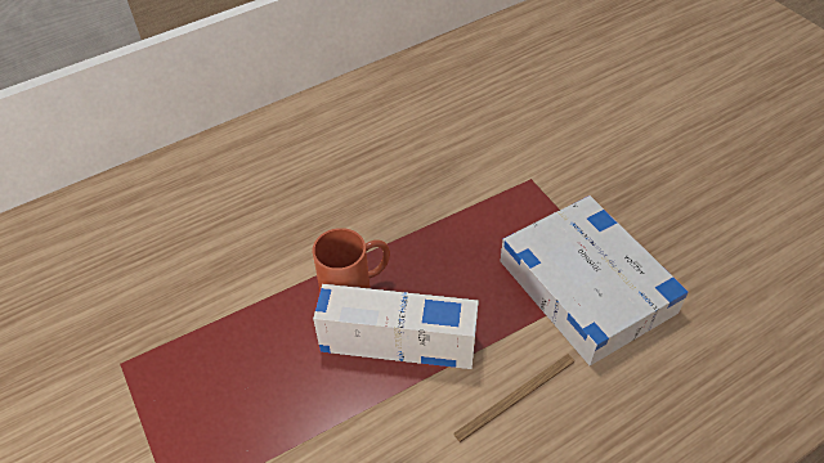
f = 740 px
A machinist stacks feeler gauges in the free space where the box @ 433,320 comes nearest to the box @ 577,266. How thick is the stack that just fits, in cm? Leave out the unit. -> 10
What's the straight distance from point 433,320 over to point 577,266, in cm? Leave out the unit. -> 23
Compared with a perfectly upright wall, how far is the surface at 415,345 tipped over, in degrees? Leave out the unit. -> 0
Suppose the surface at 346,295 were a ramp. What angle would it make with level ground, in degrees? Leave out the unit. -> 0
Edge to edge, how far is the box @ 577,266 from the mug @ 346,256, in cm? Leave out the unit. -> 16
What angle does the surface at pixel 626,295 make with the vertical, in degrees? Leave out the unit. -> 90
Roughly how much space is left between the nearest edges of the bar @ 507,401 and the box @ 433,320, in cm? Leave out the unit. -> 6
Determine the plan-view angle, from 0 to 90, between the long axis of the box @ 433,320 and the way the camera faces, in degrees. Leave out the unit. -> 81
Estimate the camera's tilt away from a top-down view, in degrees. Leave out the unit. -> 39
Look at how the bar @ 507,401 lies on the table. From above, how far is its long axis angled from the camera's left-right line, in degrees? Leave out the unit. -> 35
